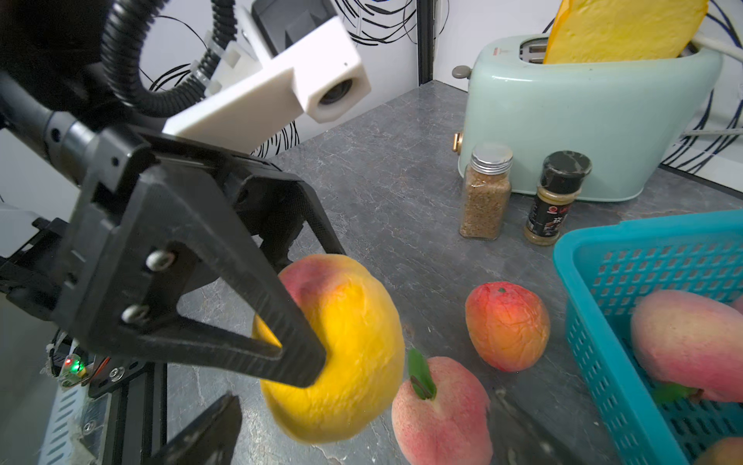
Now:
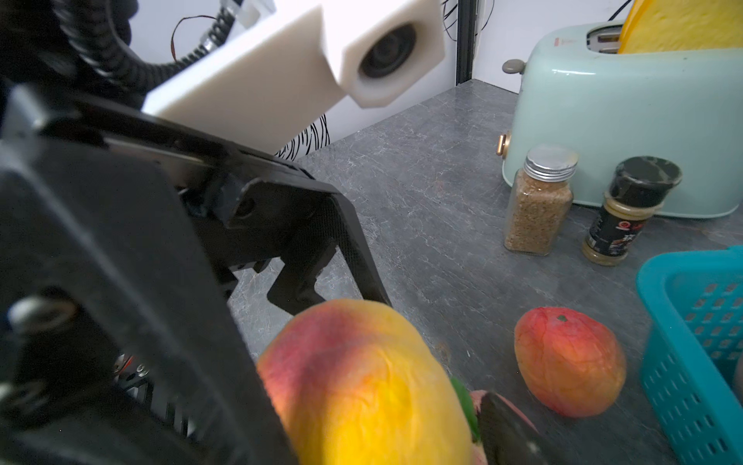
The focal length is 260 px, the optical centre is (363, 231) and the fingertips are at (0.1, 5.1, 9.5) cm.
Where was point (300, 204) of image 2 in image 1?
[276, 191]
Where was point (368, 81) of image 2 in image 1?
[323, 106]
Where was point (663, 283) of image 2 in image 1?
[571, 255]
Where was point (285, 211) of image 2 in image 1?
[266, 197]
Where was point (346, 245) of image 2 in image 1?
[312, 219]
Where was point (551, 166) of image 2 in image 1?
[491, 160]
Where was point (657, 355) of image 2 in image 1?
[572, 313]
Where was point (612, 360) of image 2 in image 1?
[538, 320]
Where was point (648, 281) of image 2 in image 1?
[561, 253]
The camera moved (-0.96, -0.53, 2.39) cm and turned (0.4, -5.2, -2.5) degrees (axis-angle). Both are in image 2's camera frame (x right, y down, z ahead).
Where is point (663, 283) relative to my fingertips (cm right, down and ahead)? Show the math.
Same point in image 1: (571, 255)
Lens distortion: small
Without the rotation = (571, 255) rotated by (-0.4, 5.2, 2.5) degrees = (612, 269)
Shift in x = 612 − 663 = -51 px
Pixels from centre = 612 − 363 = 249 px
Depth = (focal length × move right − pixels from centre × move ahead) ÷ shift = (260 × (-0.96) − 249 × 2.39) ÷ (-51) = (-249.6 − 595.11) ÷ (-51) = -844.71 ÷ (-51) = 16.6 cm
Right of the camera ≈ 19.2 cm
Down from the camera ≈ 3.1 cm
From the fingertips = (right, down, depth) − fingertips = (19.2, 3.1, 16.6) − (0.1, 5.1, 9.5) = (19.1, -2.0, 7.1) cm
Would the fingertips close on that exact spot? no
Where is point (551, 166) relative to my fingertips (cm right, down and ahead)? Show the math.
Same point in image 1: (491, 160)
Lens distortion: small
Without the rotation = (491, 160) rotated by (-0.4, 5.2, 2.5) degrees = (525, 165)
Shift in x = 525 − 551 = -26 px
Pixels from centre = 525 − 363 = 162 px
Depth = (focal length × move right − pixels from centre × move ahead) ÷ shift = (260 × (-0.96) − 162 × 2.39) ÷ (-26) = (-249.6 − 387.18) ÷ (-26) = -636.78 ÷ (-26) = 24.5 cm
Right of the camera ≈ 17.8 cm
Down from the camera ≈ -5.7 cm
From the fingertips = (right, down, depth) − fingertips = (17.8, -5.7, 24.5) − (0.1, 5.1, 9.5) = (17.7, -10.8, 15.0) cm
Would the fingertips close on that exact spot? no
